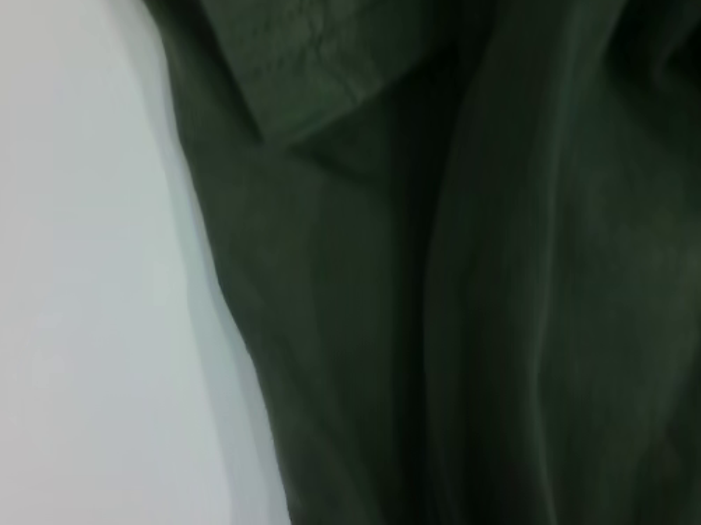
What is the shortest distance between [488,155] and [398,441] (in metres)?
0.061

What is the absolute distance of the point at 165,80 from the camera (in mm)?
155

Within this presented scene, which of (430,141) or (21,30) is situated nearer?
(21,30)

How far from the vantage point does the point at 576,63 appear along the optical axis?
0.156 meters

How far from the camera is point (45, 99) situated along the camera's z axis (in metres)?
0.145

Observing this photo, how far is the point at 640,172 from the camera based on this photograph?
18.4 cm

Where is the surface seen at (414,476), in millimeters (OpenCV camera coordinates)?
(13, 45, 178)

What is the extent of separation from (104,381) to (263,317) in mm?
32

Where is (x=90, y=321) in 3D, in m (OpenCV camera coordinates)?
(-0.047, 0.011, 0.151)

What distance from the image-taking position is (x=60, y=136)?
0.482ft

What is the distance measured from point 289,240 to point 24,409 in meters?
0.057

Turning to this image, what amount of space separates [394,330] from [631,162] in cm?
6.2

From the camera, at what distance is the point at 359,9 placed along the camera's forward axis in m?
0.150

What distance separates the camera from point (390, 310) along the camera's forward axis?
0.174m

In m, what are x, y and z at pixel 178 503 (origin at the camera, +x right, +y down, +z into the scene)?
(-0.033, 0.046, 0.161)

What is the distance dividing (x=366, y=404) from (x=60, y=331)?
0.062 m

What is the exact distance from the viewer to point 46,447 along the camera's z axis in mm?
149

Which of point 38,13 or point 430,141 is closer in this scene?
point 38,13

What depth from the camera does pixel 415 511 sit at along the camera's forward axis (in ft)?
0.587

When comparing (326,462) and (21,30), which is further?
(326,462)

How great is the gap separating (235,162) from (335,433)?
58 millimetres
